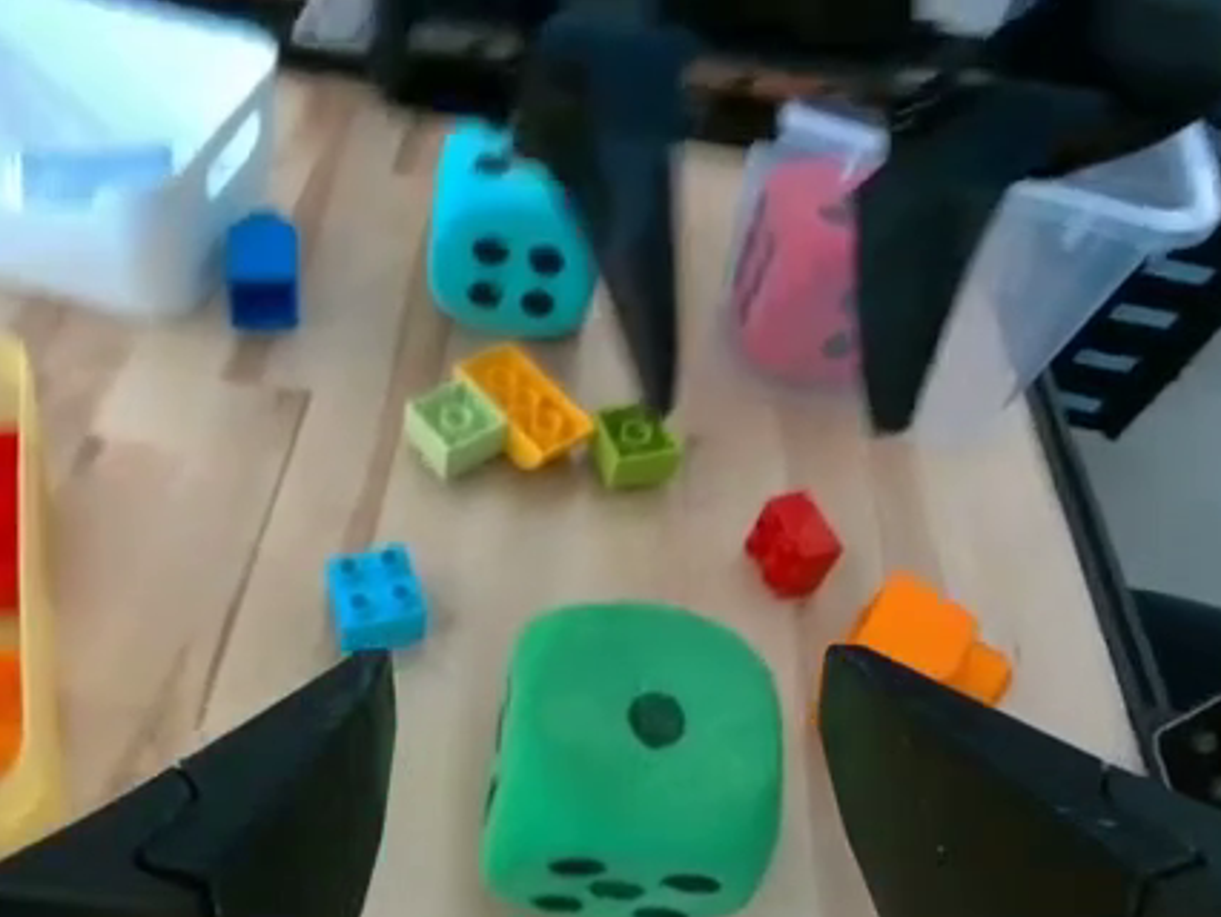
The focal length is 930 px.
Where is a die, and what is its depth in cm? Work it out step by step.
Pixel: (629, 838)
Edges: (500, 747), (781, 787)
Apparent span = sqrt((781 - 500)^2 + (787 - 747)^2) = 284 px
Actual span: about 7.9 cm
Depth = focal length * actual span / apparent span = 930 * 7.9 / 284 = 25.9 cm
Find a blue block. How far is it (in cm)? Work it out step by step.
Pixel: (374, 588)
Edges: (367, 552), (388, 648)
Apparent span = sqrt((388 - 367)^2 + (648 - 552)^2) = 98 px
Actual span: about 3.7 cm
Depth = focal length * actual span / apparent span = 930 * 3.7 / 98 = 35.1 cm
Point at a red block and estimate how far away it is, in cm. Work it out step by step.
Pixel: (795, 545)
Edges: (766, 501), (816, 585)
Apparent span = sqrt((816 - 766)^2 + (585 - 501)^2) = 98 px
Actual span: about 4.1 cm
Depth = focal length * actual span / apparent span = 930 * 4.1 / 98 = 38.9 cm
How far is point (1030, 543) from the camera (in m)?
0.43
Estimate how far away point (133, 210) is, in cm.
39.4
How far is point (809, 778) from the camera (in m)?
0.35
